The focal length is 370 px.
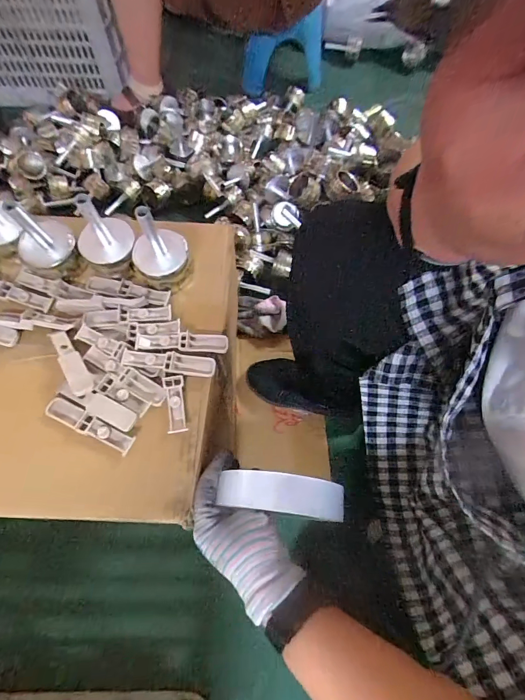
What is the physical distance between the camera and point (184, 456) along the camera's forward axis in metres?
0.374

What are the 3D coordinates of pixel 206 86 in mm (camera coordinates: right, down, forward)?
(-195, -916, 1275)

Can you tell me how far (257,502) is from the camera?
0.321 m

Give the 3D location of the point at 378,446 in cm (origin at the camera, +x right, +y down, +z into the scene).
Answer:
(14.3, 11.9, 45.2)

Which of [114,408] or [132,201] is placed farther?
[132,201]

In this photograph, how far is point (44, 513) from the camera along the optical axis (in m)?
0.349

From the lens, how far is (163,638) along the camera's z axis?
23.81 inches

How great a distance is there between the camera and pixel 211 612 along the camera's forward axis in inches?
24.76

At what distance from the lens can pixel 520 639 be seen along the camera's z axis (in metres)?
0.271

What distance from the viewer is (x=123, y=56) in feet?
3.294

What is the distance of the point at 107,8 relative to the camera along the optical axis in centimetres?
90.9

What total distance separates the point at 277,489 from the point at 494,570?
20.3 cm

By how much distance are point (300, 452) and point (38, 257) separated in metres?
0.523

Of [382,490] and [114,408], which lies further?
[382,490]

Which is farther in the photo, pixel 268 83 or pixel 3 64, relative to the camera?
pixel 268 83

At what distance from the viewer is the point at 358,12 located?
113.8 centimetres

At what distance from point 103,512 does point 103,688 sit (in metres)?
0.434

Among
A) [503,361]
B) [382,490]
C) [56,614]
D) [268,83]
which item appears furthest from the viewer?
[268,83]

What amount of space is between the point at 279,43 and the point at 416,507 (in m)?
1.179

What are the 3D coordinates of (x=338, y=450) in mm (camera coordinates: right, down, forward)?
(143, 189, 693)

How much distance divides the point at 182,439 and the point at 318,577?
204 millimetres

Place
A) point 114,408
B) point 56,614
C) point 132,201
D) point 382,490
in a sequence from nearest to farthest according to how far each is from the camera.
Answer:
point 114,408 < point 382,490 < point 56,614 < point 132,201

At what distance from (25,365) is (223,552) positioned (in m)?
0.290
